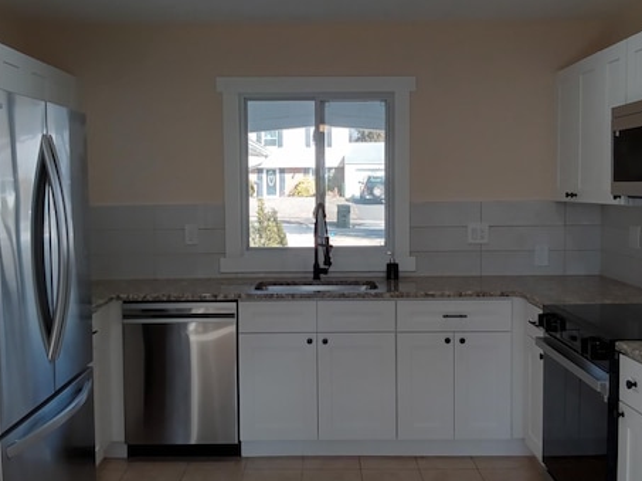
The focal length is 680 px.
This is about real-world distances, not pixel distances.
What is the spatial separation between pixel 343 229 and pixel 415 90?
0.94m

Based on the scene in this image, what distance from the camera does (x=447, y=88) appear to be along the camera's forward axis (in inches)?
161

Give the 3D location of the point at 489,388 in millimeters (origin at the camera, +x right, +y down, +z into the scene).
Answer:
(893, 781, 3610)

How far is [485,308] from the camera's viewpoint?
3.59 m

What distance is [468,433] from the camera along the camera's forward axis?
3628mm

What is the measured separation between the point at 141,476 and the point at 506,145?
2777mm

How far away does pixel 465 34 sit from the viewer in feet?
13.3

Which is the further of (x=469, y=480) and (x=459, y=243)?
(x=459, y=243)

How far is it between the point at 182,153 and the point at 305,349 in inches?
56.5

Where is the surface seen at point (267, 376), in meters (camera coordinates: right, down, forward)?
(-0.29, 0.72, 3.61)

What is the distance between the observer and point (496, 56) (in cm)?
407

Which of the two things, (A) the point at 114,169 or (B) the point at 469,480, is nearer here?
(B) the point at 469,480

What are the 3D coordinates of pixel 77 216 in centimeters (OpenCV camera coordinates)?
(-94, -9, 261)

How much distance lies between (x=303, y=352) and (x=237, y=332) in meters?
0.37

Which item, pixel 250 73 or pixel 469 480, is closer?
pixel 469 480

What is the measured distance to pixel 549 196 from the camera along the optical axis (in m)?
4.12

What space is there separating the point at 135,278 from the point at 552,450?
252 cm

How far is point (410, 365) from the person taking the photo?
11.8 feet

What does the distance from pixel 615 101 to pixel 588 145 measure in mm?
352

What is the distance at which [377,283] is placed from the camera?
12.9 feet

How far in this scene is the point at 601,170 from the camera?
3388 mm
